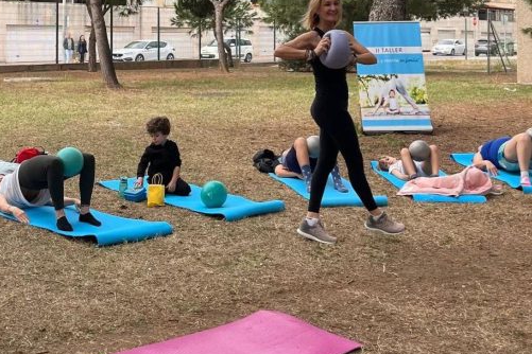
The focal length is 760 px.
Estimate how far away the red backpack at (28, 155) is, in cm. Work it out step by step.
Endpoints: (11, 160), (43, 149)
Real span ≈ 27.5 cm
Span in pixels = √((43 − 11)² + (160 − 149)²) = 34 px
Depth = focal length × real span ÷ span in pixels = 760 × 27.5 ÷ 34 = 614.7 cm
